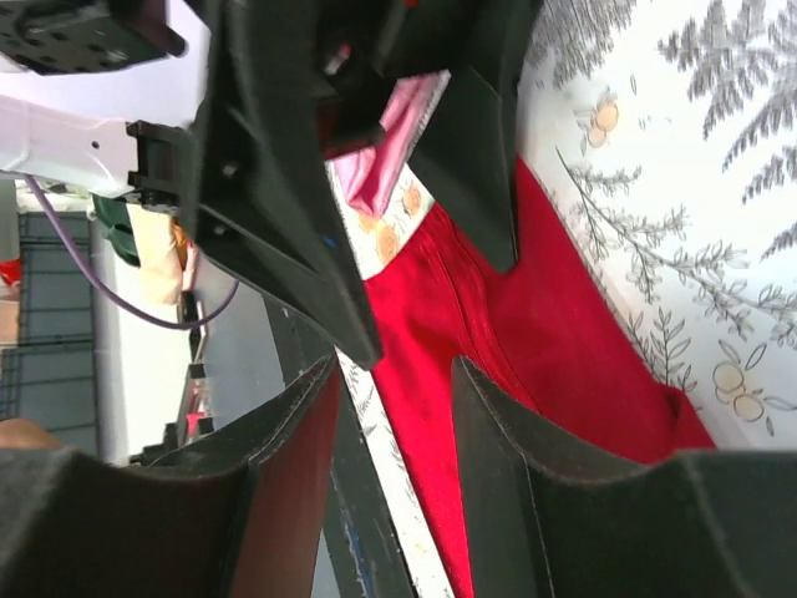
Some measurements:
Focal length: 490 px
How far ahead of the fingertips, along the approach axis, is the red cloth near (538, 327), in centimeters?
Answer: 5.2
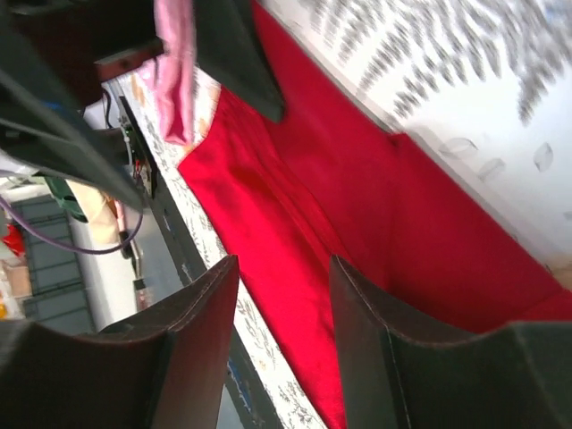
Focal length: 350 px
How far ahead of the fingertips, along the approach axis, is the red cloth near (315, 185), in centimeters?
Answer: 5.2
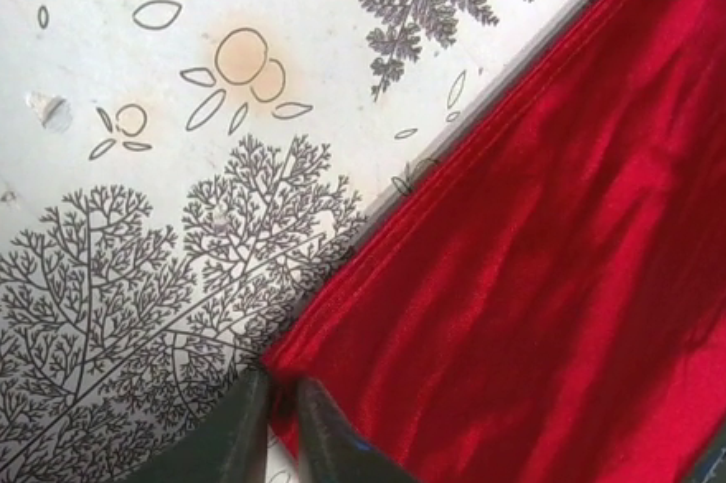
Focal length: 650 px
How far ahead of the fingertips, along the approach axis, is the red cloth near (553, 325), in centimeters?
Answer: 5.0
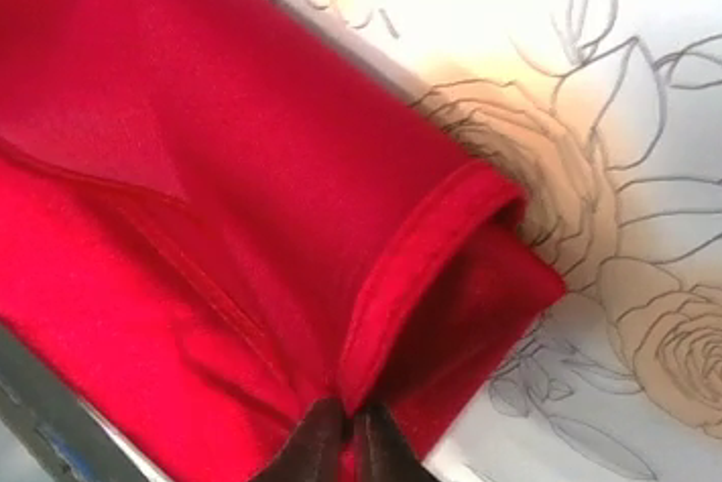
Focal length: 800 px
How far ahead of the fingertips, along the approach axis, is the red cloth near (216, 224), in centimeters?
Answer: 3.2
